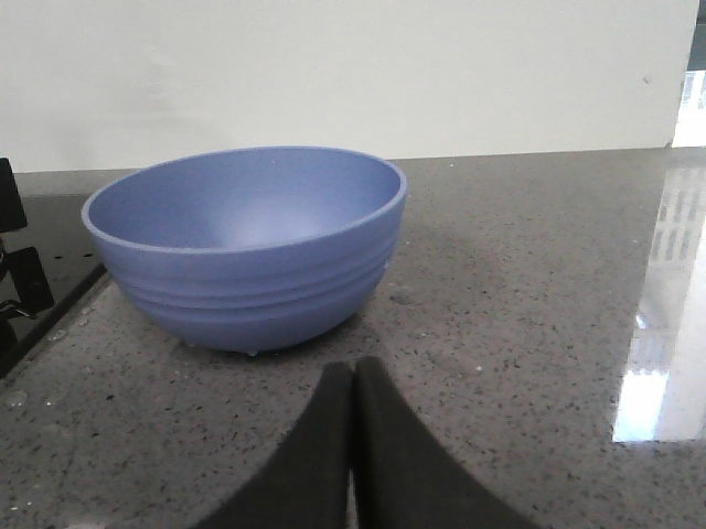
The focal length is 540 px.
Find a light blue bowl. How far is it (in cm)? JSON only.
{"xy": [248, 250], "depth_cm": 19.1}
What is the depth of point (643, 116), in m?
0.559
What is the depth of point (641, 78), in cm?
54.2
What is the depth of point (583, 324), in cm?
27.1
